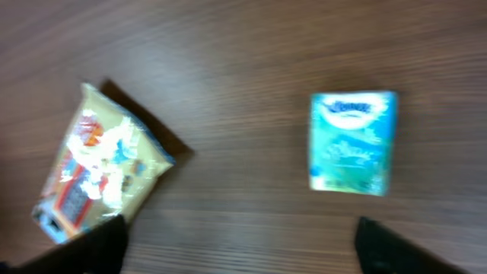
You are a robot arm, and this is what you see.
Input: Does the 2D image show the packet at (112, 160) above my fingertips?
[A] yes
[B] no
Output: A
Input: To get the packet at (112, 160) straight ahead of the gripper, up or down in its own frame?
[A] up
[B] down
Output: B
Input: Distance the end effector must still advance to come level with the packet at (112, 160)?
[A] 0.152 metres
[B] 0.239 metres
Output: A
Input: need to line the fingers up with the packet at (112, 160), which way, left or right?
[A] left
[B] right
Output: A
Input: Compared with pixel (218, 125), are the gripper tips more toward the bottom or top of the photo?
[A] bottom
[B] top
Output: A
